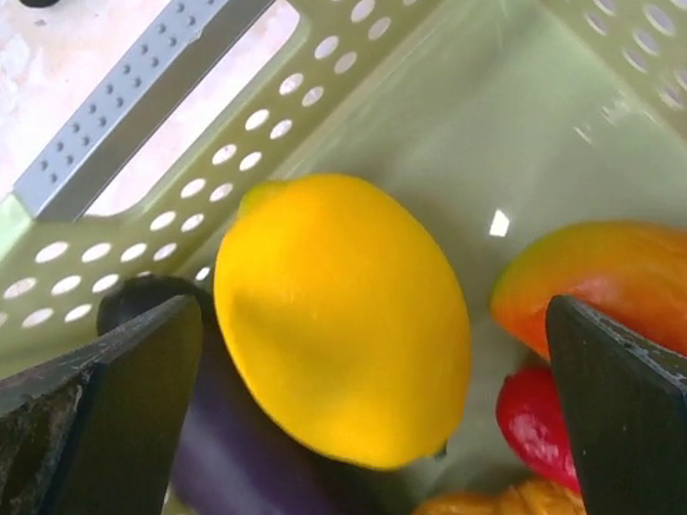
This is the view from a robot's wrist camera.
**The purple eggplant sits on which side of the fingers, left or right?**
Should be left.

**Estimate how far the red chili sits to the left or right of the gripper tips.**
My estimate is 4.4 centimetres right.

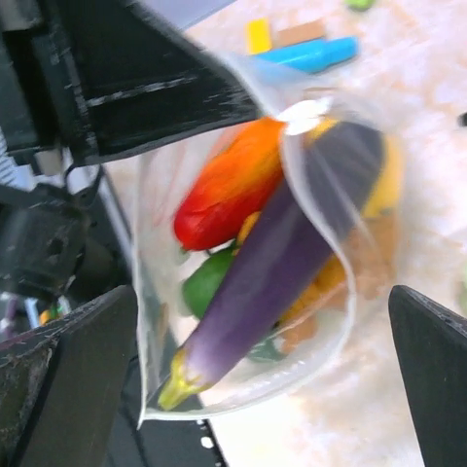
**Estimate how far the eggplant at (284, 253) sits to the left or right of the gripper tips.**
My estimate is 0.9 centimetres right.

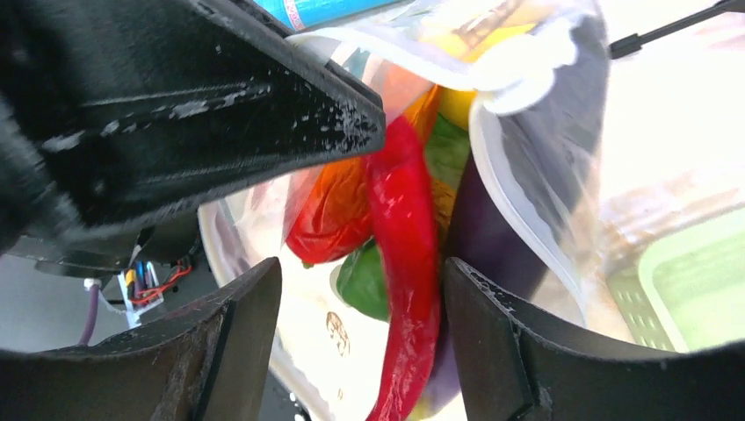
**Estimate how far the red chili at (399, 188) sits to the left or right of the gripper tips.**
My estimate is 1.3 centimetres right.

